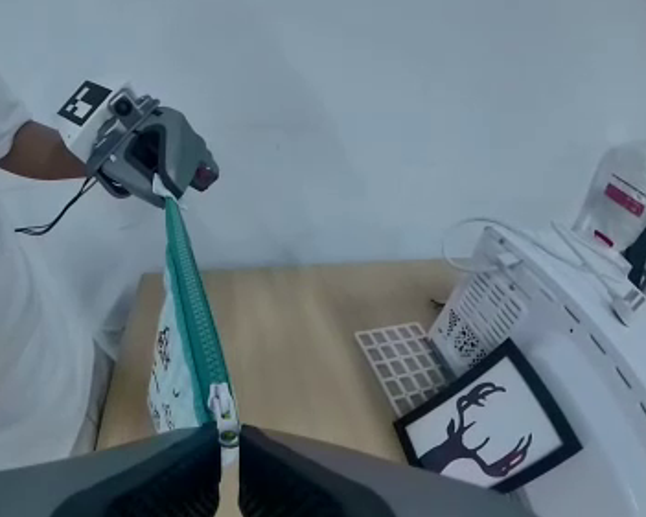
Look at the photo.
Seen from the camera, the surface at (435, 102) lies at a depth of 74cm.
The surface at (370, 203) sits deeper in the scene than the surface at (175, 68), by 34cm.
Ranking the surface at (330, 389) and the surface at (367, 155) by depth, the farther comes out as the surface at (367, 155).
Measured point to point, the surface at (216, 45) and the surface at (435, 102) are 57cm apart.
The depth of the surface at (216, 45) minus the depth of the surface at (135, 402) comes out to 18cm.
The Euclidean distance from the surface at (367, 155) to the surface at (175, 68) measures 51cm.
